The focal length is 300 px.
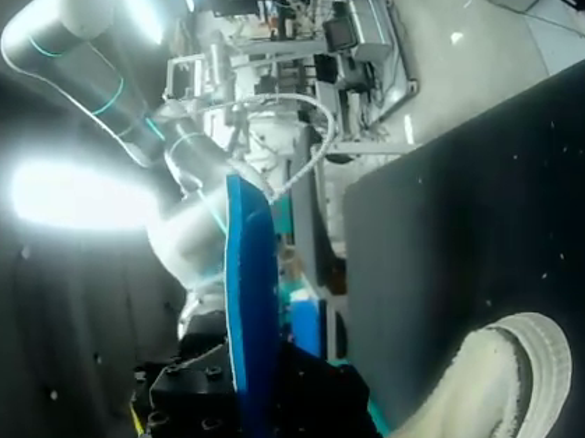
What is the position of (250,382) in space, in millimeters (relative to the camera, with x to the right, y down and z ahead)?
(-11, 47, 74)

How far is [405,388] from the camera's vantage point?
32.2 cm

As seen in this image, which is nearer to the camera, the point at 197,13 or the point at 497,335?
the point at 497,335

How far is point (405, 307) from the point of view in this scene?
1.133ft

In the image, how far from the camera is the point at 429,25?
1.197 metres

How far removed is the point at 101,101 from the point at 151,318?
494.3cm

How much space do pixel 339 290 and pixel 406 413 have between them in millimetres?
1056

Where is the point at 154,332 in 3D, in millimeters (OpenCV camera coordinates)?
(-2382, 1986, 4473)

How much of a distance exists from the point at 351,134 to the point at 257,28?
280.1cm

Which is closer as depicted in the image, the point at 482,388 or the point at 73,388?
the point at 482,388

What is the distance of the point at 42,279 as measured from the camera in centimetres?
211.1

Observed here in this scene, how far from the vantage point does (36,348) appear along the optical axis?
6.021 feet

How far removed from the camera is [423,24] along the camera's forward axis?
1.240 meters

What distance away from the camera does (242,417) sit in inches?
2.73

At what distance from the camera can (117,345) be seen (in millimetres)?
3308

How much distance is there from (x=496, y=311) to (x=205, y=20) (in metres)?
6.590

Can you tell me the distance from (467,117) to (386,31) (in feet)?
2.620

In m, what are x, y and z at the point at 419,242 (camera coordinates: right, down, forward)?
(0.143, 0.024, 0.310)

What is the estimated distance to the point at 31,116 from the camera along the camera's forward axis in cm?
194.2

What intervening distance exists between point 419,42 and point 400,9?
327 millimetres

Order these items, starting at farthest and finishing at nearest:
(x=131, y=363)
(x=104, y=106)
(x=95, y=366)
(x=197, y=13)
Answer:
(x=197, y=13) > (x=131, y=363) > (x=95, y=366) > (x=104, y=106)

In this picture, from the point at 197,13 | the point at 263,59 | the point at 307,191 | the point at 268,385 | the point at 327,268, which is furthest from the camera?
the point at 197,13

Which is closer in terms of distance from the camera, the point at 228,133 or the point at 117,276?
the point at 228,133
